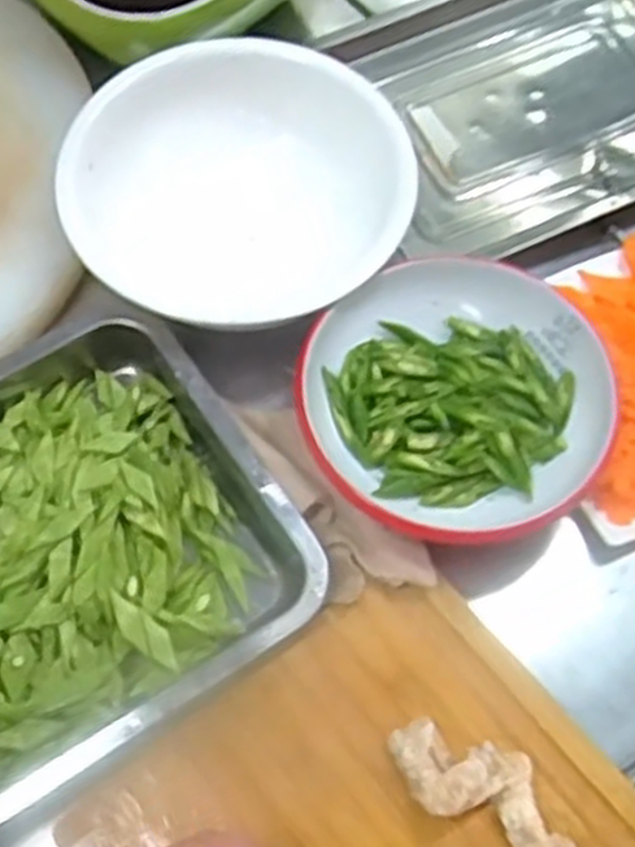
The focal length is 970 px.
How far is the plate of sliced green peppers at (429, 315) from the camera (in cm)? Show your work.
Endpoints: (294, 401), (618, 401)
Physical size ≈ 21.5 cm
Apparent size = 618 - 294 = 324 px
Distance from the camera = focal length · physical size / apparent size = 970 · 21.5 / 324 = 64.4 cm
